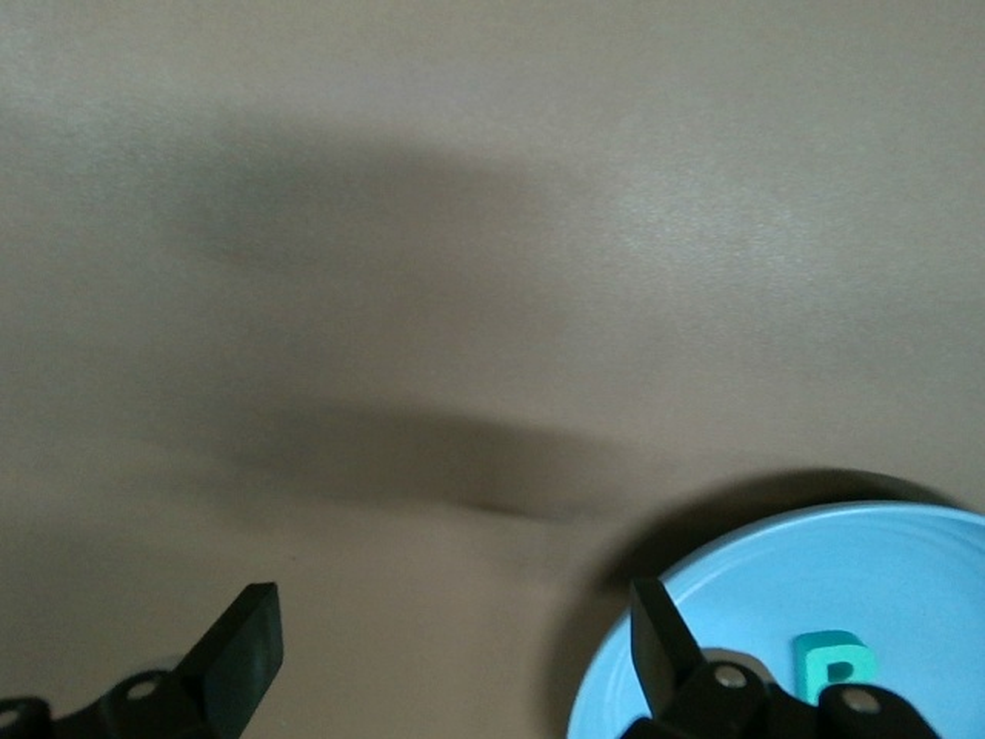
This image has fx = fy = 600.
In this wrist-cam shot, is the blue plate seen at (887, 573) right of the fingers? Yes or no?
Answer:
Yes.
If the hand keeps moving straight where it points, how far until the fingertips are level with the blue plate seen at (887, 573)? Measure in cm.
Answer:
4.5 cm.
